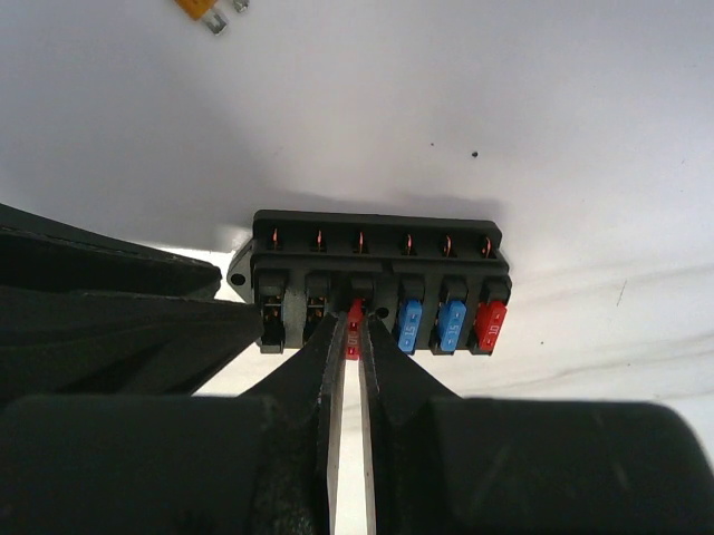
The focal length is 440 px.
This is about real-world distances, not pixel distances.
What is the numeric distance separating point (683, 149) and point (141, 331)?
0.638ft

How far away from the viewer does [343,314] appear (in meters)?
0.145

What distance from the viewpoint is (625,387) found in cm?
23.2

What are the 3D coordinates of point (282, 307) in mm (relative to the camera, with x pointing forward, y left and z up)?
(151, 27, -13)

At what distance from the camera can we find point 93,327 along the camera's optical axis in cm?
9.1

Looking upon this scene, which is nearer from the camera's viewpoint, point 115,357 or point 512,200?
point 115,357

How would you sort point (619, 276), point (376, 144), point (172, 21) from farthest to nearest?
point (619, 276) → point (376, 144) → point (172, 21)

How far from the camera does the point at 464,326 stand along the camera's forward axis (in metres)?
0.159

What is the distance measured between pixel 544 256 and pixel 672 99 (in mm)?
71

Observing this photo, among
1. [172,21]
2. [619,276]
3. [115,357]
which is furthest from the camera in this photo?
[619,276]

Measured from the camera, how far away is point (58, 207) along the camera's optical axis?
156 millimetres

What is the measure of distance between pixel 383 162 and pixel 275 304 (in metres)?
0.063

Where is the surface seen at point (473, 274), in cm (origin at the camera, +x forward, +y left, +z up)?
(15.3, -3.9, -0.2)

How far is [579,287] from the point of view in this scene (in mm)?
194

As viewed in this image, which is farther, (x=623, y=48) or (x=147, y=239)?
(x=147, y=239)

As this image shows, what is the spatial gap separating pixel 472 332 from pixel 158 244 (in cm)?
12.3

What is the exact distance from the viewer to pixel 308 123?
0.148 m

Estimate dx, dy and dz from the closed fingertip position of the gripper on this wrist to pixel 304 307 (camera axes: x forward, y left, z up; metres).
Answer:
(0.005, 0.014, 0.005)

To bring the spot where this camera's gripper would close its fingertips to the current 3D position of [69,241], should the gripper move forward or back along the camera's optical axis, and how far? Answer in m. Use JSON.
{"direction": "back", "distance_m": 0.034}

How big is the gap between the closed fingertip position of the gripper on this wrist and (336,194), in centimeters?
4.8

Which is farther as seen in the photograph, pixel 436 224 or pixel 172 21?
pixel 436 224

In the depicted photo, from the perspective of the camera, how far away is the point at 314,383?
0.086 m

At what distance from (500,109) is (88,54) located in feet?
0.435

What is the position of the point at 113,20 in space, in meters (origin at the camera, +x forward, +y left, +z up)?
(0.127, 0.073, 0.074)

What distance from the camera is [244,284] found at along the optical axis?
16.8cm

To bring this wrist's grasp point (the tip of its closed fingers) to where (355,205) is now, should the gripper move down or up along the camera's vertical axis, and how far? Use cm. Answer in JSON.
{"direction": "up", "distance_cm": 4.2}

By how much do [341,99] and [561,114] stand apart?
77 mm
